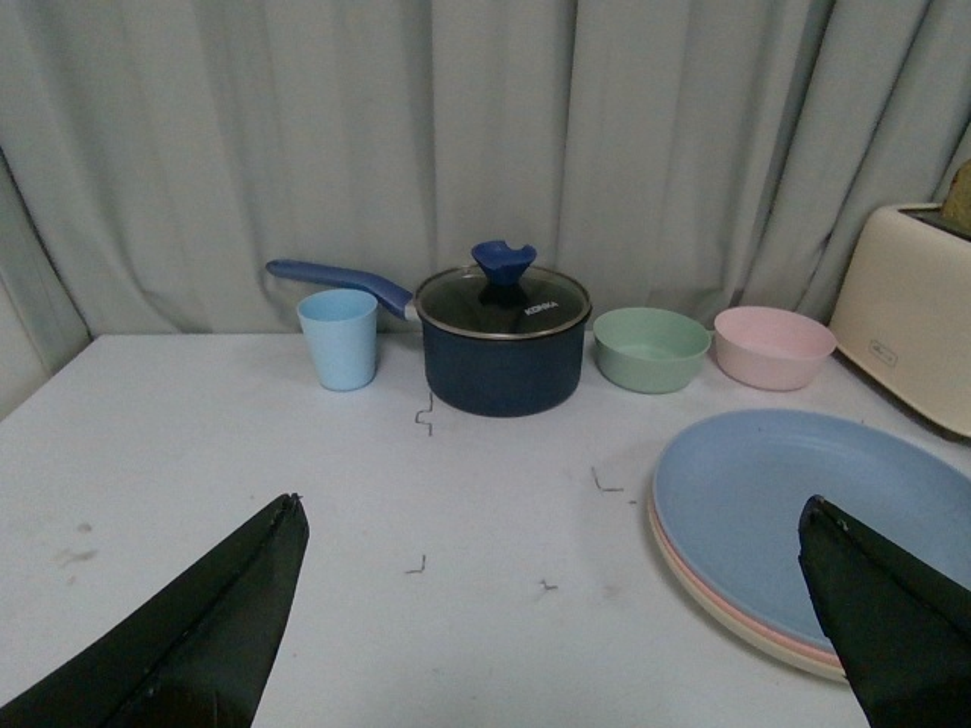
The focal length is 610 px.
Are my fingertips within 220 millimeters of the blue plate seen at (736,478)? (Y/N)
N.
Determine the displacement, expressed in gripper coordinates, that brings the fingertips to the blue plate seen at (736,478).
194 millimeters to the right / 246 millimeters down / 299 millimeters forward.
